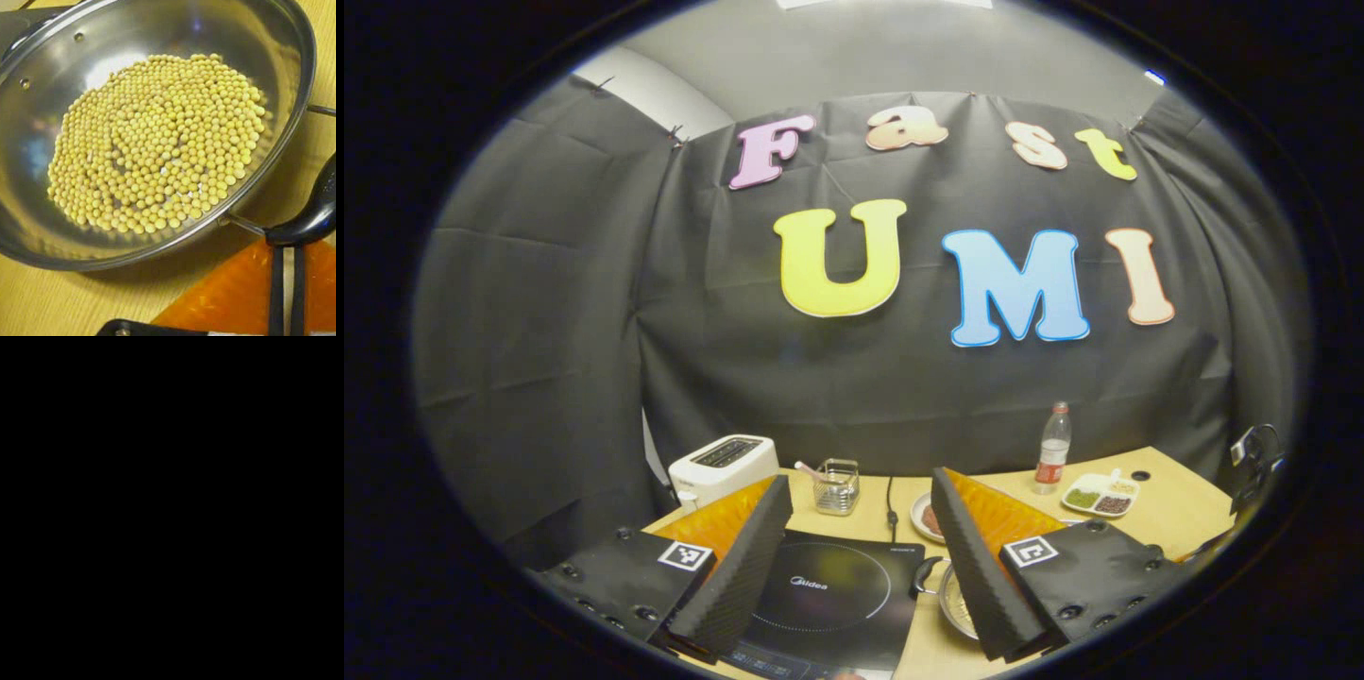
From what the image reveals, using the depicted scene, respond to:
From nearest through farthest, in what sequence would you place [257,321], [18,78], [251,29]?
[257,321] → [251,29] → [18,78]

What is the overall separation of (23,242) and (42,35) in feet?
0.70

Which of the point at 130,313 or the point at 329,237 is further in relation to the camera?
the point at 130,313

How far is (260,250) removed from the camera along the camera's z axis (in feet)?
0.43

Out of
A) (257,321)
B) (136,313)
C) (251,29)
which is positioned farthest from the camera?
(251,29)

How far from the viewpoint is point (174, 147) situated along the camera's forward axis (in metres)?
0.25

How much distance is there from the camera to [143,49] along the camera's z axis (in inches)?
12.26

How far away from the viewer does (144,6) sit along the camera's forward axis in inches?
11.57

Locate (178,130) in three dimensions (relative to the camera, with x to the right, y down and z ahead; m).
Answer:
(0.008, -0.030, 0.254)

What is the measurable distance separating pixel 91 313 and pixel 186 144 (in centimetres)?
15.2

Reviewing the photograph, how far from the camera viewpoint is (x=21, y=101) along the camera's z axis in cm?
30.2

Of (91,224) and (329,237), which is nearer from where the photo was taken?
(329,237)

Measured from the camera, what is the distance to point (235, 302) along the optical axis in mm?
103

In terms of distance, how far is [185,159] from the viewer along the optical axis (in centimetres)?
24.1

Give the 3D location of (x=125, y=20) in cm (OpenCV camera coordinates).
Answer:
(-4.8, -15.1, 30.5)

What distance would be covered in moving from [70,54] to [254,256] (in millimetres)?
273

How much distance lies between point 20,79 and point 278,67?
0.759ft

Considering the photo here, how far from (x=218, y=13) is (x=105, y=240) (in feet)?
0.70

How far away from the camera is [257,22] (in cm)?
23.2

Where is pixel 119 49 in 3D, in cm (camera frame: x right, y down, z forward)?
(-5.1, -12.1, 31.6)

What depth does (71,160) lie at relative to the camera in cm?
28.0

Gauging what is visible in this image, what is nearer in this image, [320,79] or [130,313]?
[130,313]

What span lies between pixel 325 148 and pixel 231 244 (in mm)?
94
